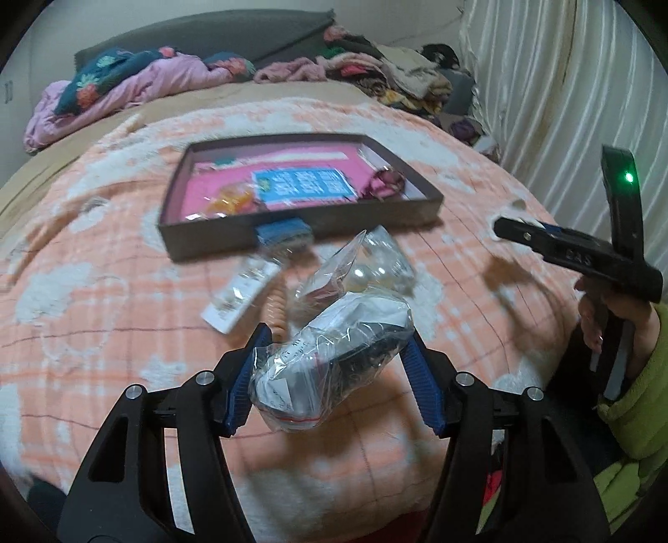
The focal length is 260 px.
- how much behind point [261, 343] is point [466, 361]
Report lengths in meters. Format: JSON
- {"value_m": 0.080}
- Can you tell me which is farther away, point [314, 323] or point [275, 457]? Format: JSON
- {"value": "point [275, 457]"}
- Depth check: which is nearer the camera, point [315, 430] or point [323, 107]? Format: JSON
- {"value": "point [315, 430]"}
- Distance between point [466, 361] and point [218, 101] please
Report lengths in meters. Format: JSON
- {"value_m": 1.033}
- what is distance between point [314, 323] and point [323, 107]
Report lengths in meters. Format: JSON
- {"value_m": 0.768}
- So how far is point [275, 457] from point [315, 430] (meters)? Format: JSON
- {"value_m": 0.033}
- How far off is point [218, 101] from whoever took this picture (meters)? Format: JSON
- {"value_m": 0.738}
